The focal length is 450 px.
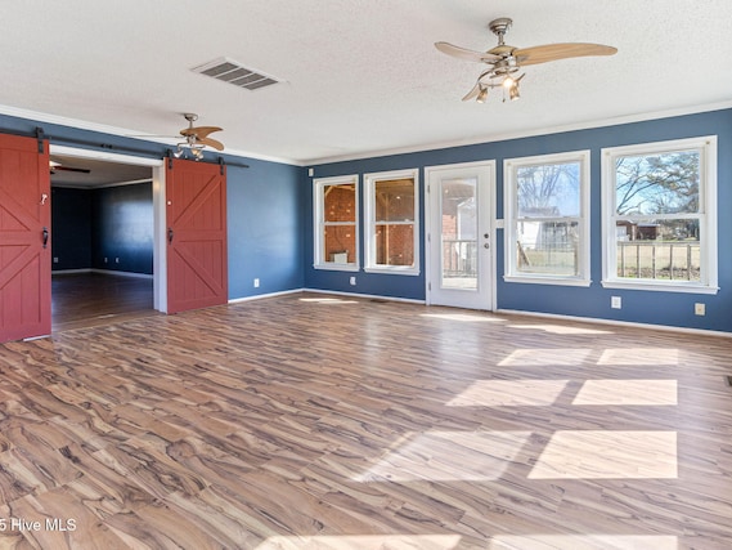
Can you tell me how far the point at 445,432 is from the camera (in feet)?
8.12

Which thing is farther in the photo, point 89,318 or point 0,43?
point 89,318

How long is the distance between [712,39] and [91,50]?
4.29 metres

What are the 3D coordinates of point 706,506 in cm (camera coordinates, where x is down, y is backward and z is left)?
(90, -176, -133)

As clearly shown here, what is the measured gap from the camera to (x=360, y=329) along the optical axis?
5196mm

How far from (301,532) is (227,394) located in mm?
1601

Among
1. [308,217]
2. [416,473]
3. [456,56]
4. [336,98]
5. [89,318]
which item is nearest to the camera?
[416,473]

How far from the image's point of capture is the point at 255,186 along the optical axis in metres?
7.48

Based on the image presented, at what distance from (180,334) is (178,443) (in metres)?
2.86

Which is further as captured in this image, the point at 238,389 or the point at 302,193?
the point at 302,193

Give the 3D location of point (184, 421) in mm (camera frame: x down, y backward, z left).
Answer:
(852, -2644, 1053)

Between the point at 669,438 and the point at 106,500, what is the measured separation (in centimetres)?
270

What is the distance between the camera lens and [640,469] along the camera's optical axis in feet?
6.72

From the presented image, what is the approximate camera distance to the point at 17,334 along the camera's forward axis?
4.78 m

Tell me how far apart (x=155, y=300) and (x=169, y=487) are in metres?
5.06

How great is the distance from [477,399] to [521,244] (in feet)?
11.7

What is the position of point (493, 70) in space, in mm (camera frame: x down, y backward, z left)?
(-1297, -2865, -808)

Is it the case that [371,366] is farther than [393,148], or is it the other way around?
[393,148]

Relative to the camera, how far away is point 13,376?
11.6ft

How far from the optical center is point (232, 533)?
1.65 metres

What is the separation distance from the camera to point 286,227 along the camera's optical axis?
808cm

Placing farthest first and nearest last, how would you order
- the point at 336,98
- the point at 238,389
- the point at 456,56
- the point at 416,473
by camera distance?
the point at 336,98 → the point at 238,389 → the point at 456,56 → the point at 416,473

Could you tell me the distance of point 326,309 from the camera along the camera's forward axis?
6.51m
